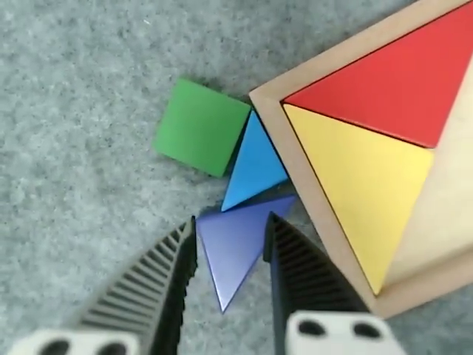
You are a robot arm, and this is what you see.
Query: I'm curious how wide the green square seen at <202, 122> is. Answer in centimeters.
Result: 3.5 centimeters
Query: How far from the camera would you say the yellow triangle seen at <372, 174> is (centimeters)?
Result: Somewhere near 15.1 centimeters.
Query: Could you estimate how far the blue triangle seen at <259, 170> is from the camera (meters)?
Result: The depth is 0.153 meters.
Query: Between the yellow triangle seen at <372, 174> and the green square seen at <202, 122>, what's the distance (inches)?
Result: Around 3.1 inches.
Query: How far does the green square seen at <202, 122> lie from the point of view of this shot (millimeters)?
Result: 151 millimeters, roughly.
